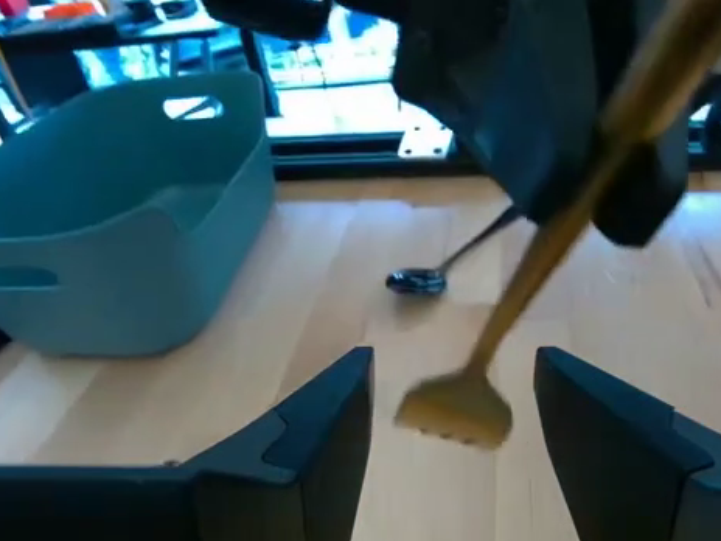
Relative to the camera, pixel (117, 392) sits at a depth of 36 centimetres.
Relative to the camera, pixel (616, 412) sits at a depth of 7 centimetres.
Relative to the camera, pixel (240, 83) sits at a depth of 48 centimetres.
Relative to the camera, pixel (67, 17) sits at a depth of 189 centimetres.
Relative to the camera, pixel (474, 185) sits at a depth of 48 centimetres.
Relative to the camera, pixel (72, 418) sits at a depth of 34 centimetres.
